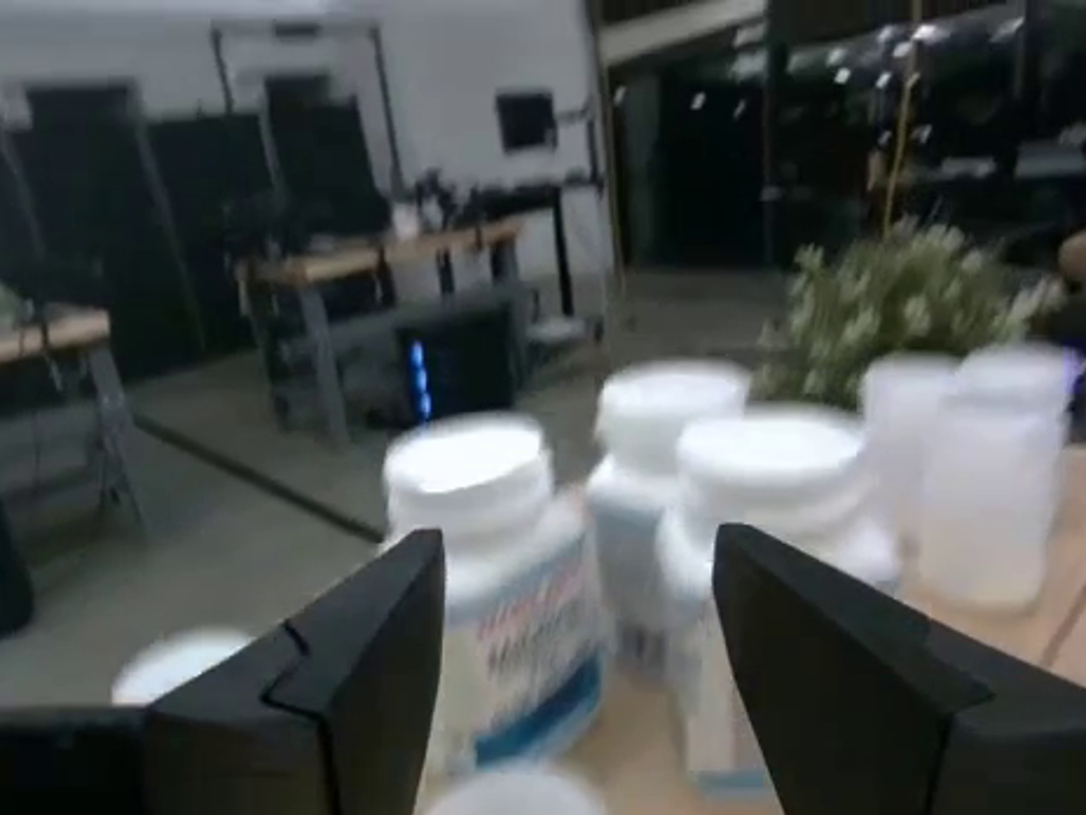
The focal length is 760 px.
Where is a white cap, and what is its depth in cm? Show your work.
Position in the image: (518, 804)
Edge pixels: (434, 804), (602, 804)
Size in the image = 602 - 434 = 168 px
Actual size ≈ 2.4 cm
Distance = focal length · actual size / size in the image = 760 · 2.4 / 168 = 10.9 cm
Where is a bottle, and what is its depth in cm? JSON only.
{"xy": [665, 394], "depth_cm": 20.5}
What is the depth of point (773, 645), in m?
0.087
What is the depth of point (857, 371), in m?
0.448
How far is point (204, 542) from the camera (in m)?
2.876
